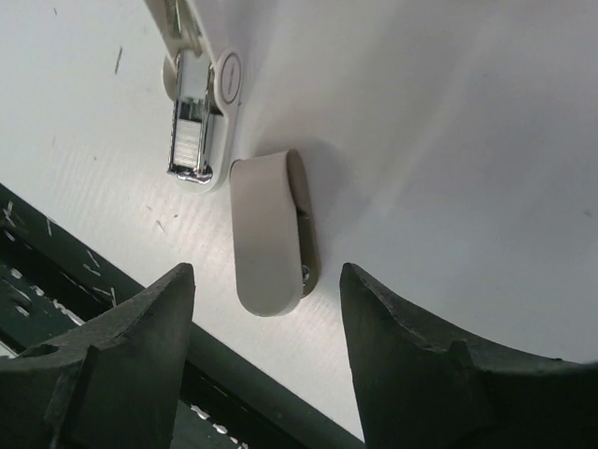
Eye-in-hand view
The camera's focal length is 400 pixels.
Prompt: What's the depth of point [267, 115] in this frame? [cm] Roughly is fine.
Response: 18 centimetres.

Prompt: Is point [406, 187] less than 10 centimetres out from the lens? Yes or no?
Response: No.

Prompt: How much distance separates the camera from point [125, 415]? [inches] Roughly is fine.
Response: 3 inches.

